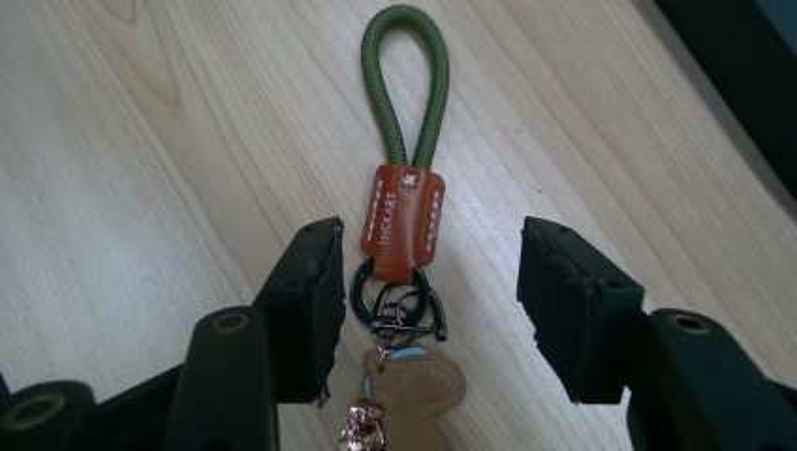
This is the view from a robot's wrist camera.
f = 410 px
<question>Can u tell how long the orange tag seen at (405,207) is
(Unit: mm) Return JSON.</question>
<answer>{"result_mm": 39}</answer>
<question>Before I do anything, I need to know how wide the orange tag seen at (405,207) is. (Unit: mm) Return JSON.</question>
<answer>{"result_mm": 25}</answer>
